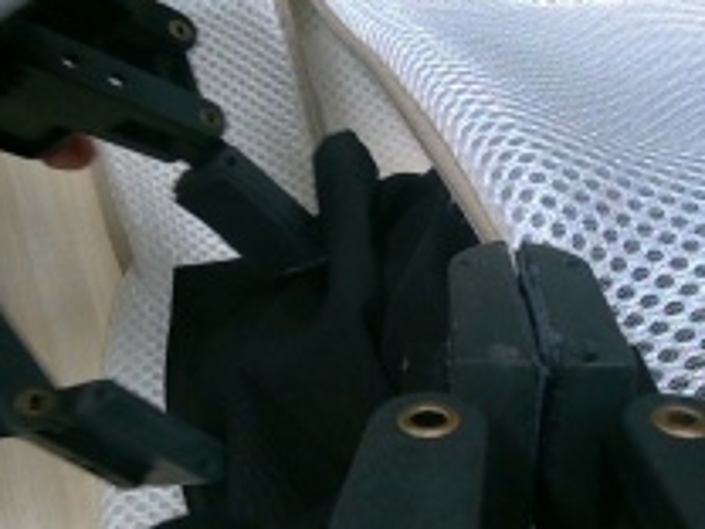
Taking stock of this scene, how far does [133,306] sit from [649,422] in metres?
0.19

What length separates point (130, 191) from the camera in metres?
0.25

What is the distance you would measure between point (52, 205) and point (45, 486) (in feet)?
0.33

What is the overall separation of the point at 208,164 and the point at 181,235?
0.05 meters

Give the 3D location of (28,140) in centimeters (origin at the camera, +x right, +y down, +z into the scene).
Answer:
(-7.1, -2.8, 17.4)

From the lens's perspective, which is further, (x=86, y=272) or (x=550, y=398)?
(x=86, y=272)

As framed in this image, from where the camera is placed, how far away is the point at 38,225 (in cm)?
26.8

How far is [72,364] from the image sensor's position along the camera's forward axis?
0.24m

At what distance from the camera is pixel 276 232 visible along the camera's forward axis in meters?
0.20

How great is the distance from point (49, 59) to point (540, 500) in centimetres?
13.0

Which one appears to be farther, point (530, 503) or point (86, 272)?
point (86, 272)

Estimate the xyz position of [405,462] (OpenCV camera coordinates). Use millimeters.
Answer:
(5, 18, 67)

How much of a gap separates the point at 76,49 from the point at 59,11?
0.58 inches

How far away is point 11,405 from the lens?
0.14 m

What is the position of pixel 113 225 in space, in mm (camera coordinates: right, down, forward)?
(-78, -13, 258)

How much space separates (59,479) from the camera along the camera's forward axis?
220 mm

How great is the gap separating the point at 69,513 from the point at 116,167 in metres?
0.11

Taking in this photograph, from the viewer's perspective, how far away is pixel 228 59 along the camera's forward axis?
219 mm

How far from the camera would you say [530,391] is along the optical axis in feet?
0.26

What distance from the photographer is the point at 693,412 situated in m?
0.07
